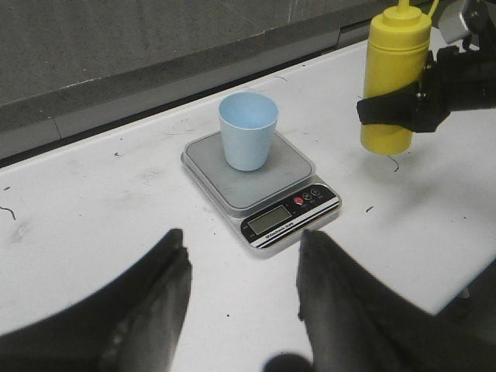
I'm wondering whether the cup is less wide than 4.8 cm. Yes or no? no
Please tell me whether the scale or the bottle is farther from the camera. the scale
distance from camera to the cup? 50.1 cm
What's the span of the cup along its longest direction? 10.1 cm
